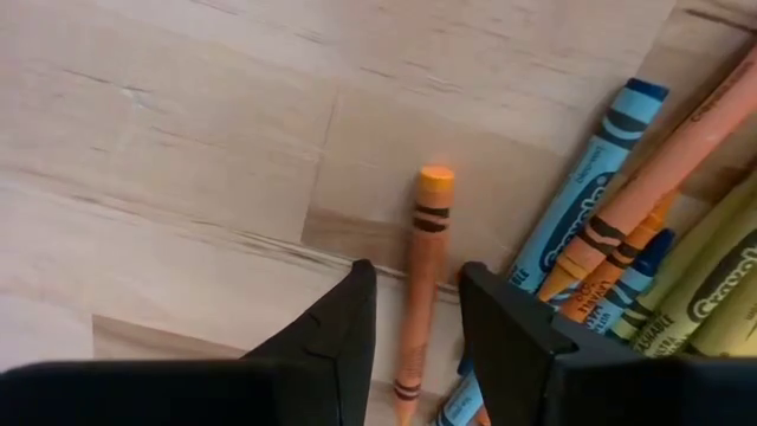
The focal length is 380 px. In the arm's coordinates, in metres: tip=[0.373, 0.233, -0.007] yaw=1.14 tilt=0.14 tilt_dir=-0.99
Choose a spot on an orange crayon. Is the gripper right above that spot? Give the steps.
Orange crayon: at (729, 105)
Going straight down, the gripper lands at: (422, 278)
Error right in the image ~ 0.065 m
Error up in the image ~ 0.050 m
Image right, in the arm's axes = (cos(yaw), sin(yaw)) = (cos(1.14), sin(1.14)) = (0.418, 0.909)
Image up, in the arm's axes = (-sin(yaw), cos(yaw)) = (-0.909, 0.418)
Move = error right * image right + error up * image up = 0.065 * (0.418, 0.909) + 0.050 * (-0.909, 0.418) = (-0.018, 0.080) m
Goal = tip + move = (0.373, 0.233) + (-0.018, 0.080) = (0.355, 0.313) m
Length of the move = sqrt((-0.018)**2 + 0.080**2) = 0.082 m
Lined up (within 0.02 m)? 0.082 >= 0.02, so no
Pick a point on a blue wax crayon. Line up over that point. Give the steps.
Blue wax crayon: at (636, 104)
Going straight down, the gripper lands at: (422, 278)
Error right in the image ~ 0.044 m
Error up in the image ~ 0.050 m
Image right, in the arm's axes = (cos(yaw), sin(yaw)) = (cos(1.14), sin(1.14)) = (0.418, 0.909)
Image up, in the arm's axes = (-sin(yaw), cos(yaw)) = (-0.909, 0.418)
Move = error right * image right + error up * image up = 0.044 * (0.418, 0.909) + 0.050 * (-0.909, 0.418) = (-0.027, 0.061) m
Goal = tip + move = (0.373, 0.233) + (-0.027, 0.061) = (0.346, 0.294) m
Length of the move = sqrt((-0.027)**2 + 0.061**2) = 0.067 m
Lined up to begin with (within 0.02 m)? 0.067 >= 0.02, so no
